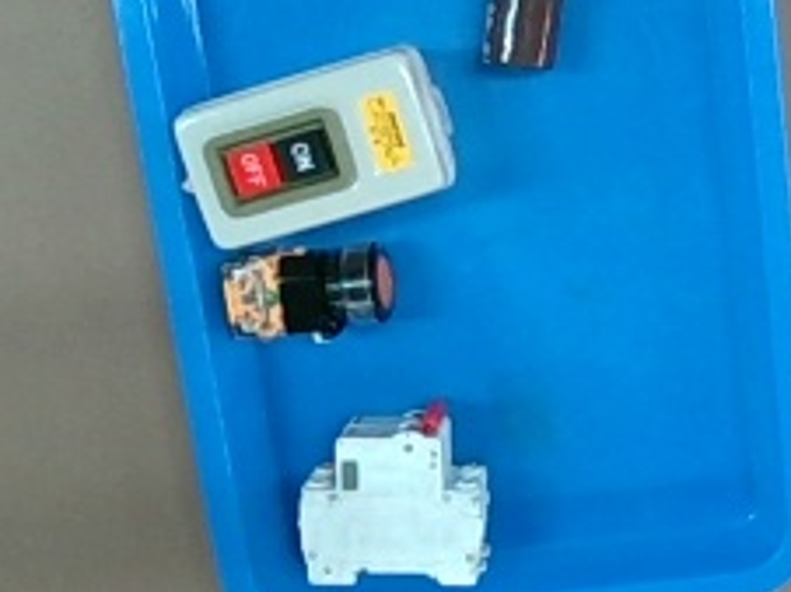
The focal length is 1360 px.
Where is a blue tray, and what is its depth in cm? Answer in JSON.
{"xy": [600, 313], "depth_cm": 59.6}
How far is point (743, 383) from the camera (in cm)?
60.2
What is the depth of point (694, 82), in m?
0.57
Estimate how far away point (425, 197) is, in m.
0.58
